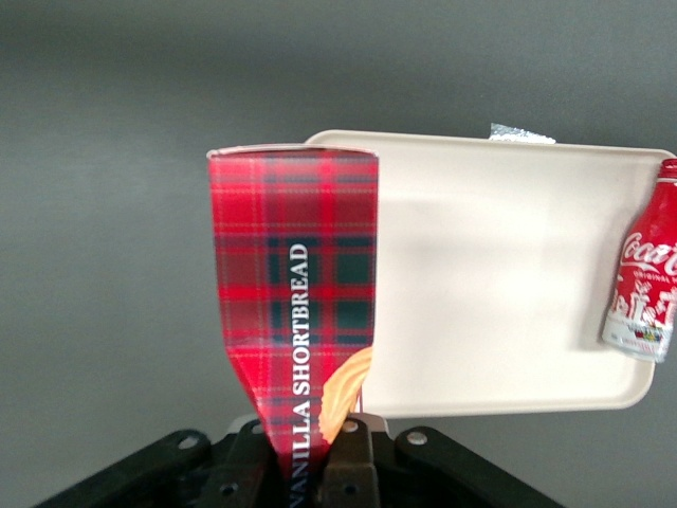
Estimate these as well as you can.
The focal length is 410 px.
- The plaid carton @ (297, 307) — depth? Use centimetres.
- It's about 10.5 cm away.
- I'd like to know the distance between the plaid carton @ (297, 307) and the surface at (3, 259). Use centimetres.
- They're about 36.3 cm apart.
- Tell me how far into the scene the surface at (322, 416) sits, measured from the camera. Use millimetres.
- Somewhere near 109 mm.
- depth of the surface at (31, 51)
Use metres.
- 0.320 m.
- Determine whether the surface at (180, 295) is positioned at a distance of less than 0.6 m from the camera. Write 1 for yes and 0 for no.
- 1
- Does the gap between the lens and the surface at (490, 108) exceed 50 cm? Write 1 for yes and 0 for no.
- 0
